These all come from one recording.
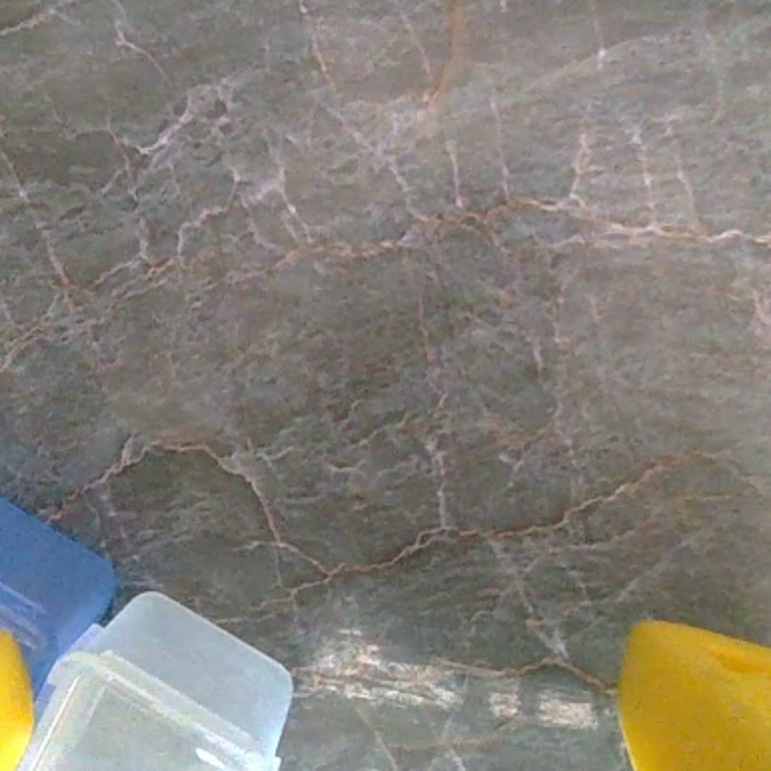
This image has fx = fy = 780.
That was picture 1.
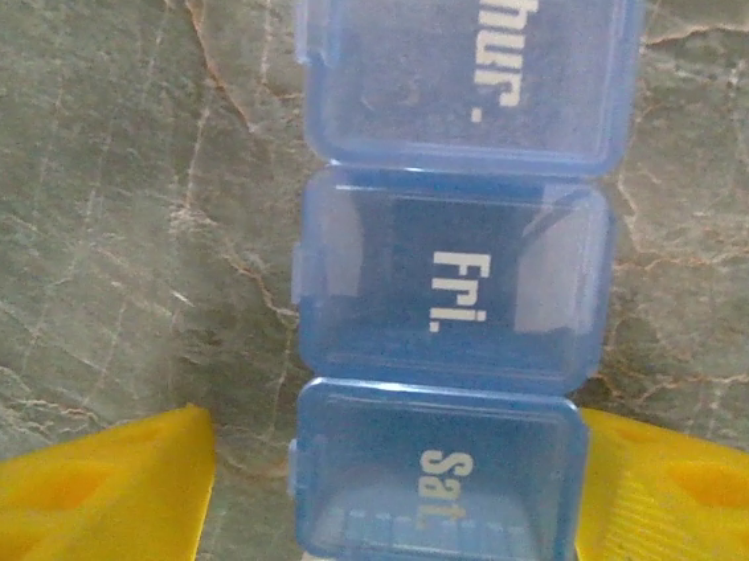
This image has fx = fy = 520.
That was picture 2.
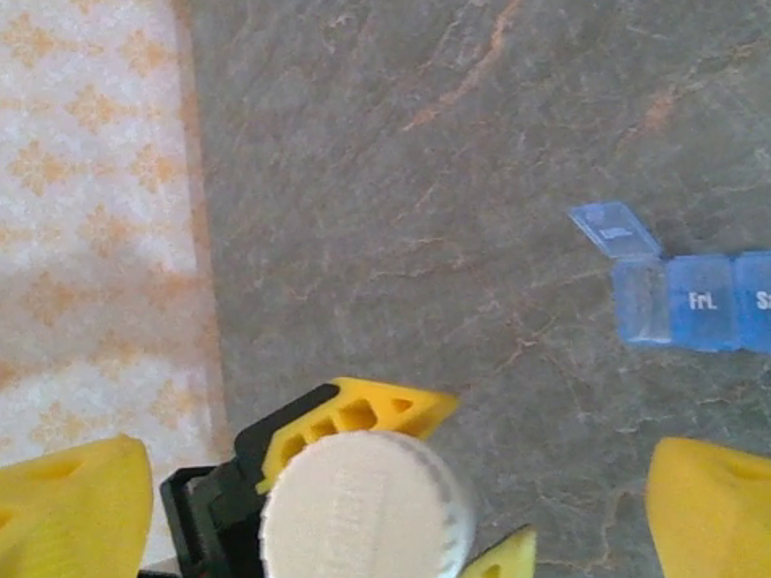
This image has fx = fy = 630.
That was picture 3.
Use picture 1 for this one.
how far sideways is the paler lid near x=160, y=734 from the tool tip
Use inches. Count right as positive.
-0.7
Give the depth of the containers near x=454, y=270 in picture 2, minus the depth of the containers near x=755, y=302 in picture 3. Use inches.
-7.3
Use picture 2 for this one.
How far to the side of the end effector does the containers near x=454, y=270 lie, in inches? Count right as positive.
+0.3
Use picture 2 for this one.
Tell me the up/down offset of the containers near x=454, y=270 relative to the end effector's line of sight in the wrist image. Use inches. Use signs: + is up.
+1.6
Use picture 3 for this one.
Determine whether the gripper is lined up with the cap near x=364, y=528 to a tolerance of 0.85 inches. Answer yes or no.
no
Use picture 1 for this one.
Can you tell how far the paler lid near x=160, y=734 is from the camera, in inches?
3.5
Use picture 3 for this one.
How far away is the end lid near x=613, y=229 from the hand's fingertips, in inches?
8.3
